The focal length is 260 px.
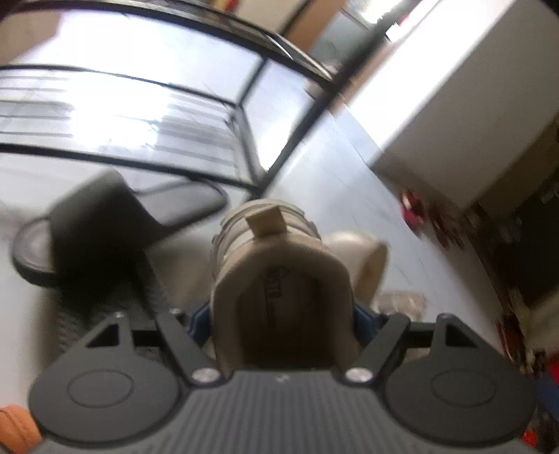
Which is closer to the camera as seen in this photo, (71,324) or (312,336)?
(312,336)

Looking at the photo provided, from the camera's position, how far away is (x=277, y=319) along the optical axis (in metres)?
0.122

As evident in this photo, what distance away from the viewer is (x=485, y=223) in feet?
5.757

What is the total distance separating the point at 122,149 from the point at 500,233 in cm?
252.8

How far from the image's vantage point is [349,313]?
11.2 centimetres

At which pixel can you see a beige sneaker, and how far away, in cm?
[276, 279], 12.0 cm

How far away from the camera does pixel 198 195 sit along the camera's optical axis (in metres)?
0.330

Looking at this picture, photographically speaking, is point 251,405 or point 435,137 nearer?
point 251,405

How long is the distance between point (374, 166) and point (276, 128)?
18.31 inches

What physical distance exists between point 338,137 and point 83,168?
946 mm

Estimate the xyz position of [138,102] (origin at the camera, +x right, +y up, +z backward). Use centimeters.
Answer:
(-31.3, 29.6, -44.3)

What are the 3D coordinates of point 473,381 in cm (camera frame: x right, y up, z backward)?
(5.2, -3.9, -4.9)

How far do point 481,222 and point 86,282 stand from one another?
2.489 metres

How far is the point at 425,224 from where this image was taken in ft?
3.230

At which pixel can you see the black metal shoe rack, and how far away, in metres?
[245, 140], 0.485 metres

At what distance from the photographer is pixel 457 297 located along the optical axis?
76.1cm

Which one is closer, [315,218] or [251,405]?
[251,405]

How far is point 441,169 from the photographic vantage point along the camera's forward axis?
1.063 meters

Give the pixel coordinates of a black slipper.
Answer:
(87, 238)

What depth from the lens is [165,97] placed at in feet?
1.668
